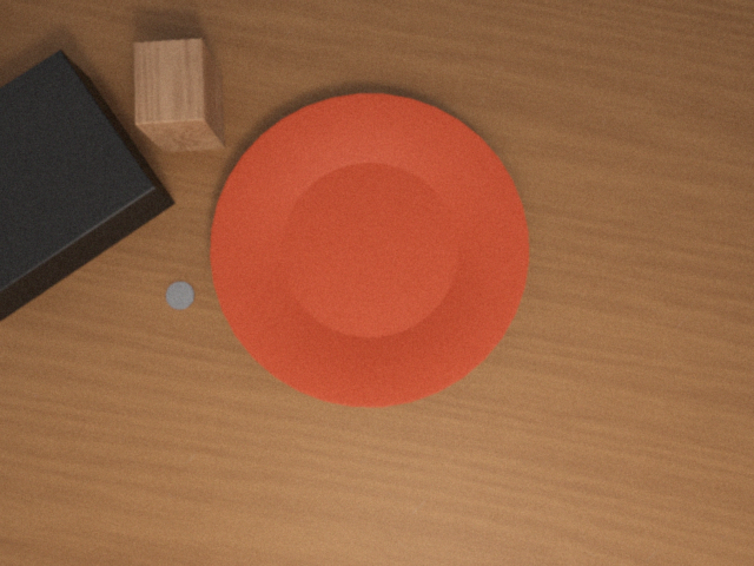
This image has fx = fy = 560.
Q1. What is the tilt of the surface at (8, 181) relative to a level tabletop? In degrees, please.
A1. 0 deg

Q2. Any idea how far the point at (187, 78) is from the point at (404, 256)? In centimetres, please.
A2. 19.3 centimetres

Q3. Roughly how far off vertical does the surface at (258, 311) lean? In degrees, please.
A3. 76 deg

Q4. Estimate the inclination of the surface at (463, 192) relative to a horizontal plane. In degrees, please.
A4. 18 deg

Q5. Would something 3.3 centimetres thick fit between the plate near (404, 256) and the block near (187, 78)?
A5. no

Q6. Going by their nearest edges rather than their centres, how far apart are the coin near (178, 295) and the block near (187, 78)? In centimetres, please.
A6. 10.0 centimetres

